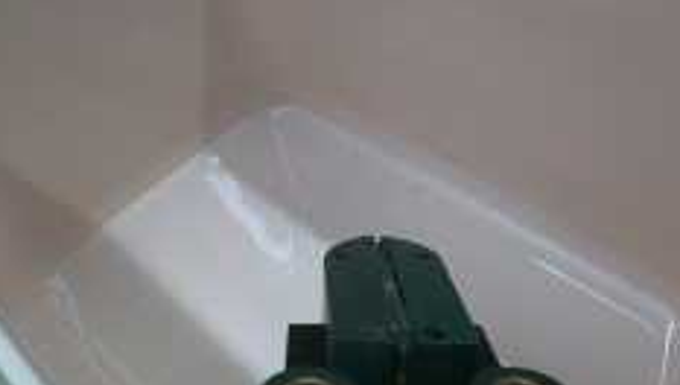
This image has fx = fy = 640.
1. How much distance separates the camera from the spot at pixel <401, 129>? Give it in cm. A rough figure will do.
Close to 26 cm.
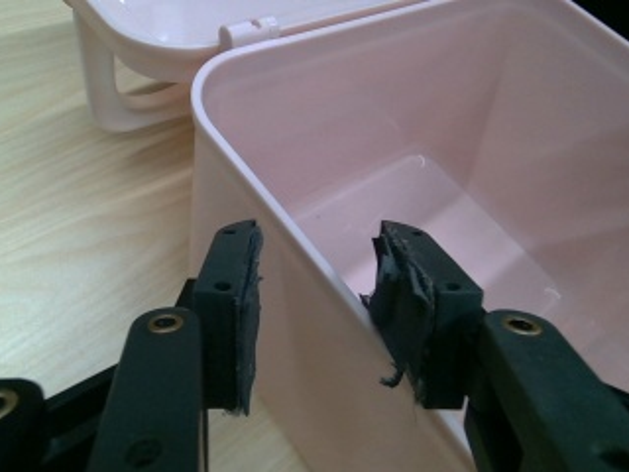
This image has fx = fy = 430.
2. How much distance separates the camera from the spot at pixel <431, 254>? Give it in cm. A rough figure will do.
Close to 9 cm.
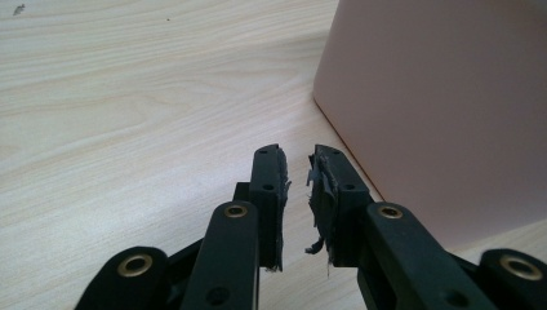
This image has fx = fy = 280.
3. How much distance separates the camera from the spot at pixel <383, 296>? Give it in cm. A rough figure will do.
Close to 7 cm.
